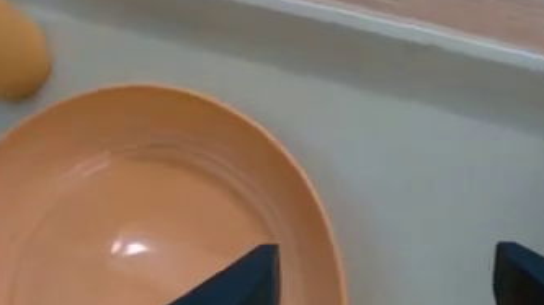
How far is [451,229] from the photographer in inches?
10.67

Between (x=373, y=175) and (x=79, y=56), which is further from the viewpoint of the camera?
(x=79, y=56)

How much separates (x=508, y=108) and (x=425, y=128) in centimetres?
4.5

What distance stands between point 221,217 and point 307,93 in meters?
0.087

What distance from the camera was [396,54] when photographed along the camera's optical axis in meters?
0.285

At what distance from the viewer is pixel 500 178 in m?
0.268

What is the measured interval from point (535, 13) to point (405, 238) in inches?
5.72

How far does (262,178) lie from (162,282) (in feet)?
0.277

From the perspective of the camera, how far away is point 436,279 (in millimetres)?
268

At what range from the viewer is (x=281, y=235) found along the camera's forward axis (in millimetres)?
289

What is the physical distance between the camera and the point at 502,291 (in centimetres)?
9.5

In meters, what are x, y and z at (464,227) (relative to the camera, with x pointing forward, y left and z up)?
(0.269, -0.102, -0.040)

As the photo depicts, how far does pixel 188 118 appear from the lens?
305 millimetres

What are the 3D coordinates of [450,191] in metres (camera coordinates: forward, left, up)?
(0.275, -0.096, -0.021)

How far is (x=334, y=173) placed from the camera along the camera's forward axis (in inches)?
11.71

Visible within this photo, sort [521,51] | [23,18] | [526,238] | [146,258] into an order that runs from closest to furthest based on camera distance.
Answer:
[526,238]
[521,51]
[146,258]
[23,18]

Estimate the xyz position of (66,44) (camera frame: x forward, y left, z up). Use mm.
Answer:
(369, 133, 70)

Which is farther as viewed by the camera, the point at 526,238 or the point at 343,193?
the point at 343,193

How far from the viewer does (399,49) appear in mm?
282

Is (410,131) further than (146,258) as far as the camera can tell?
No

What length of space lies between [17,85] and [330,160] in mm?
199

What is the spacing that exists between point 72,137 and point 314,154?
0.466ft

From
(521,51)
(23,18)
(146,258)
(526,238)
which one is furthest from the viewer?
(23,18)
